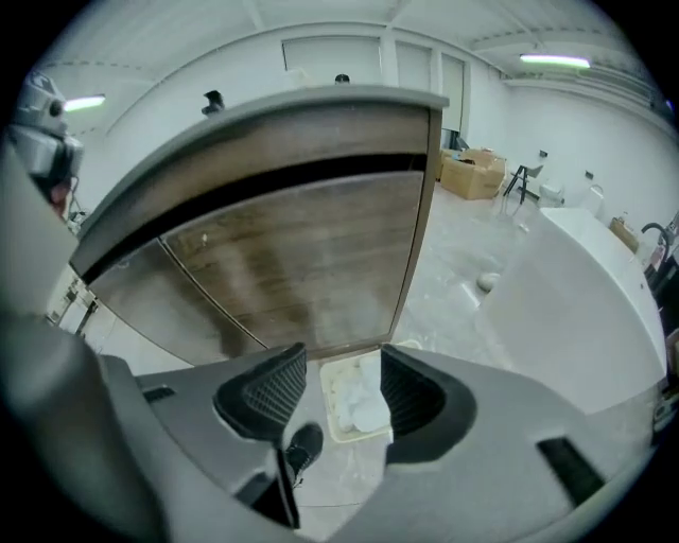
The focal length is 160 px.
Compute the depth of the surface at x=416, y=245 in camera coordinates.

25.9 cm

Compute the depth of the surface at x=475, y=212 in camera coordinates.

147.7 cm

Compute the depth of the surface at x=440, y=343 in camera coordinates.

61.4 cm

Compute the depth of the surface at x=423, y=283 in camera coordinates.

86.6 cm

